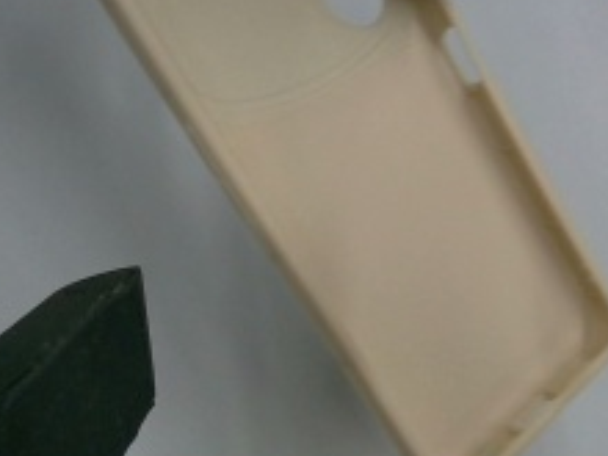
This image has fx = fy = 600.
[request] the depth at the surface at (x=454, y=95)? In millimeters, please.
[reply] 175 mm.
[request] Can you see the case?
[reply] Yes.
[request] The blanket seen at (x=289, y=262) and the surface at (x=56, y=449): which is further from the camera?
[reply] I'd need a view that shows the blanket, and this one doesn't.
